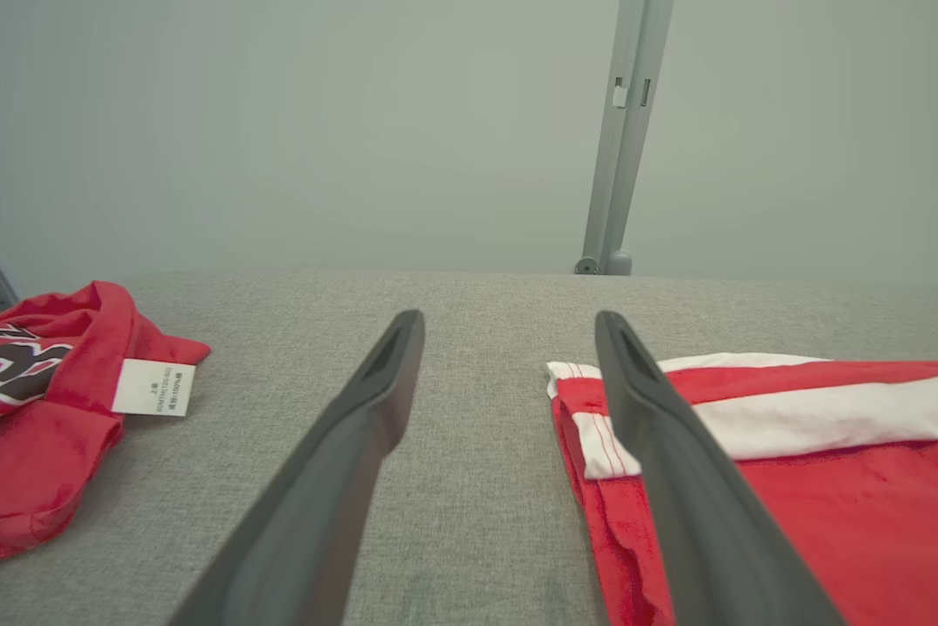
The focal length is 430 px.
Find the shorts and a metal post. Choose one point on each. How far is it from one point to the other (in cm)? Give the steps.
Shorts: at (810, 455), depth ~ 19.1 cm
Metal post: at (622, 131), depth ~ 60.4 cm
Gap in the image plane ~ 31.2 cm
Depth gap = 60.4 - 19.1 = 41.3 cm
Distance = sqrt(gap in the image plane**2 + depth gap**2) = sqrt(31.2**2 + 41.3**2) = 51.8 cm
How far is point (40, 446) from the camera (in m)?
0.172
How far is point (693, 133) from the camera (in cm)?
61.1
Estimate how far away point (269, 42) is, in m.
0.514
